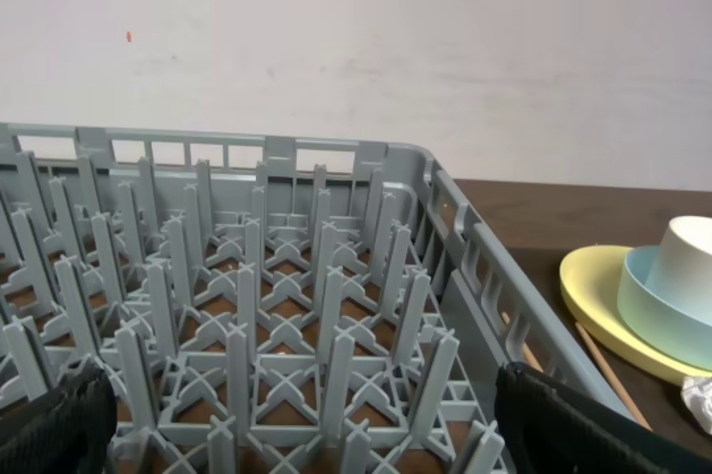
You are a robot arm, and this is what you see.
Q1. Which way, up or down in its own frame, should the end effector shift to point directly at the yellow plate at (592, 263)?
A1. For pointing at the yellow plate at (592, 263), the required vertical shift in the tool frame is down.

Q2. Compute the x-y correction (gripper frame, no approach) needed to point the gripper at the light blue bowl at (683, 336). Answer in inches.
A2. In the gripper's own frame, pointing the fingers straight at the light blue bowl at (683, 336) calls for a shift of 11.0 inches right and 5.1 inches down.

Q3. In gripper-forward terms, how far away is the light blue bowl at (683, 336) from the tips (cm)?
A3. The remaining forward travel before the fingers are even with the light blue bowl at (683, 336) is 17.7 centimeters.

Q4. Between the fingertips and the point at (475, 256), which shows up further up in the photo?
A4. In the photo, the point at (475, 256) appears further up.

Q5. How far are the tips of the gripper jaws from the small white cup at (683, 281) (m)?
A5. Measured at the fingertips, my distance to the small white cup at (683, 281) is 0.360 meters.

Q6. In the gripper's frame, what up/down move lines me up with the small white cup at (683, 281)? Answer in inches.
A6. The up/down move of the end effector in its own frame that lines it up with the small white cup at (683, 281) is 3.8 inches down.

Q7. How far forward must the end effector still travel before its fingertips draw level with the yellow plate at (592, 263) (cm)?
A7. Only counting the approach direction, the yellow plate at (592, 263) is forward of the fingertip plane by 29.0 centimeters.

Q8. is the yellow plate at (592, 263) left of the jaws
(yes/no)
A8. No

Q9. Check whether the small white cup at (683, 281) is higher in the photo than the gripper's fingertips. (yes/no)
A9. Yes.

